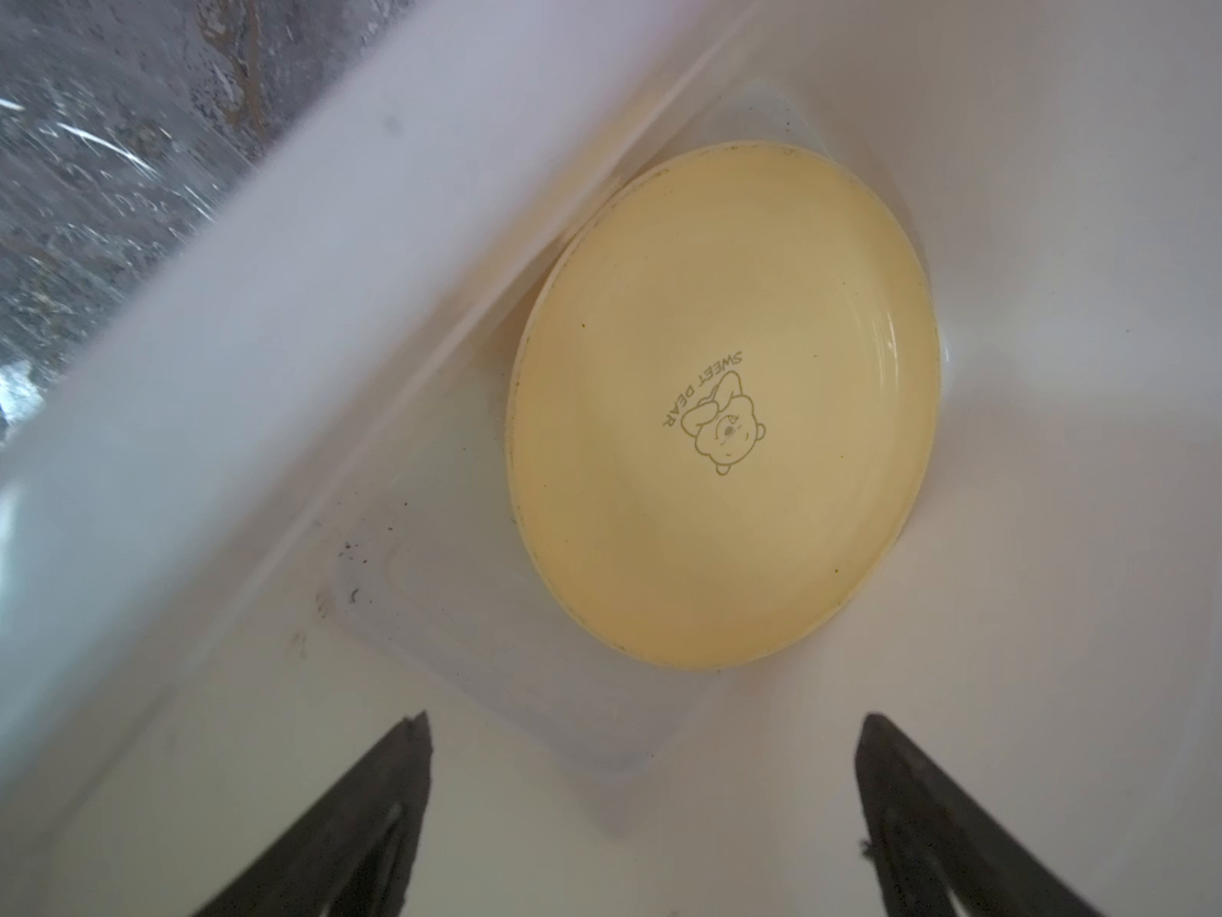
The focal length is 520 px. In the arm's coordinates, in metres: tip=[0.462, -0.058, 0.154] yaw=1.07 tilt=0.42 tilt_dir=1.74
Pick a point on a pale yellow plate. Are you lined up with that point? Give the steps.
Pale yellow plate: at (722, 406)
Spot straight below the gripper: (545, 541)
Offset right in the image ≈ 0.081 m
Offset up in the image ≈ 0.041 m
Image right, in the arm's axes = (cos(yaw), sin(yaw)) = (cos(1.07), sin(1.07)) = (0.480, 0.877)
Image up, in the arm's axes = (-sin(yaw), cos(yaw)) = (-0.877, 0.480)
Move = offset right × image right + offset up × image up = 0.081 × (0.480, 0.877) + 0.041 × (-0.877, 0.480) = (0.003, 0.091) m
New position = tip + move = (0.462, -0.058) + (0.003, 0.091) = (0.465, 0.033) m
Length of the move = √(0.003² + 0.091²) = 0.091 m
Lined up (within 0.02 m)? 0.091 ≥ 0.02, so no
